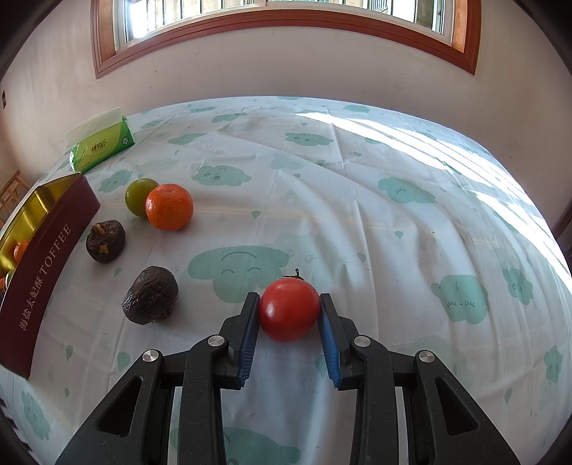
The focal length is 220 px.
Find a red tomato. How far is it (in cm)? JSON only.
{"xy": [289, 309], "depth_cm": 9.8}
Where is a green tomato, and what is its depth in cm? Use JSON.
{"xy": [138, 191], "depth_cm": 15.7}
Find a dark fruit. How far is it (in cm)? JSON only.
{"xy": [149, 299], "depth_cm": 10.1}
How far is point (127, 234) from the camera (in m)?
0.164
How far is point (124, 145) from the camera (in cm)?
29.1
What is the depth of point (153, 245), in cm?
15.6
